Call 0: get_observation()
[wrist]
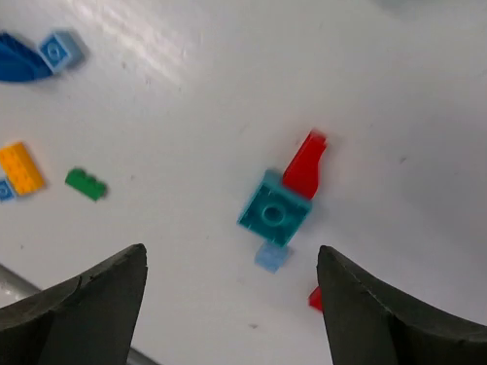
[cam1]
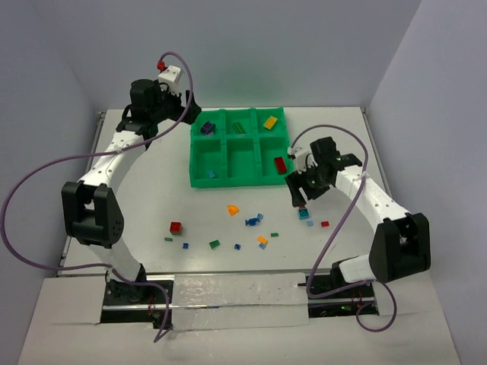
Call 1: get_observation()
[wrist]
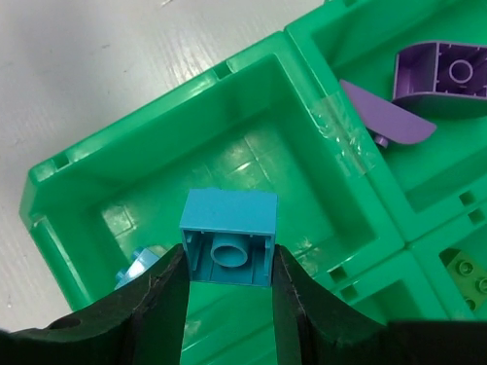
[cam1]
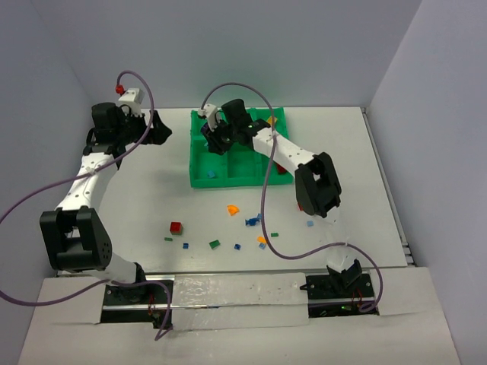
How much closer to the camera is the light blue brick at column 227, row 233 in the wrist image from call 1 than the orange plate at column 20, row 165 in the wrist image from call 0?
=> 12.0 cm
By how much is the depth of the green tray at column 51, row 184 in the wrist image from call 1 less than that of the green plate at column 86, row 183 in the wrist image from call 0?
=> 5.6 cm
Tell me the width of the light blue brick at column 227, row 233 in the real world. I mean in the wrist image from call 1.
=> 3.1 cm
